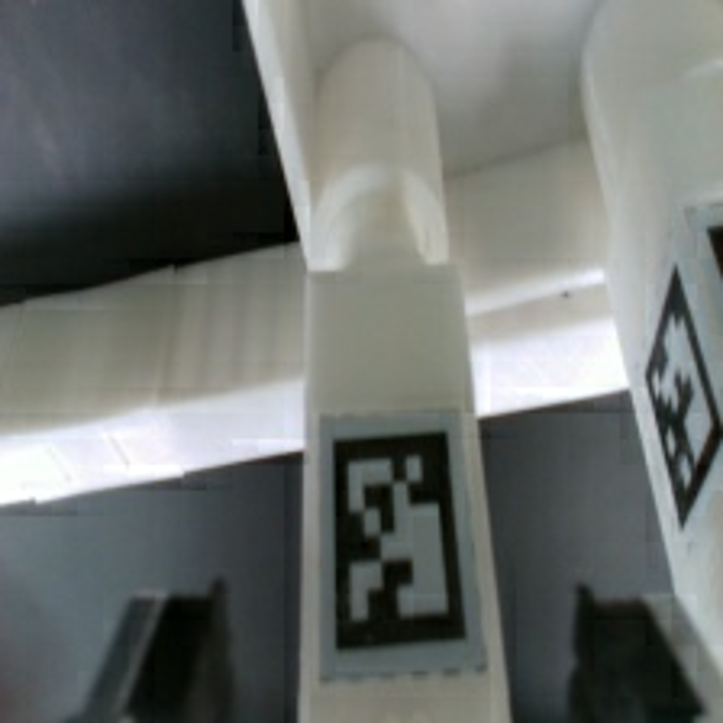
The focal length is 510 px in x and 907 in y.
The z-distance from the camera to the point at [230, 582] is 0.269 m.
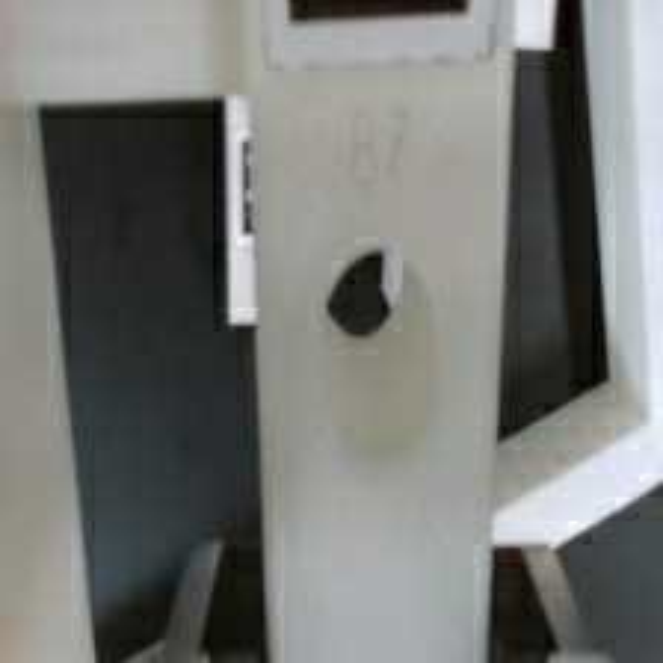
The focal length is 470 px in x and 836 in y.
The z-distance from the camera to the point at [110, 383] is 0.215 m.
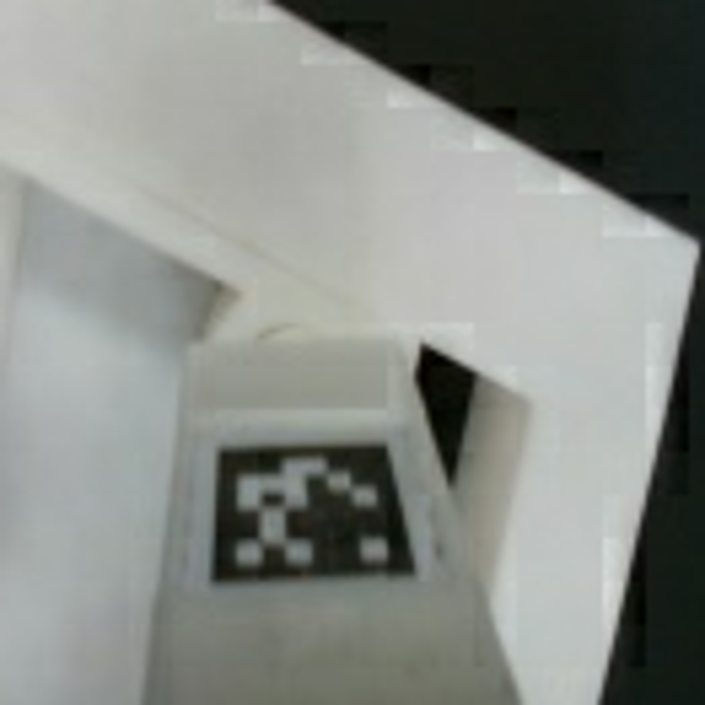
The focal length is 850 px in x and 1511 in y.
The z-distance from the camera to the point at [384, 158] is 0.130 m.
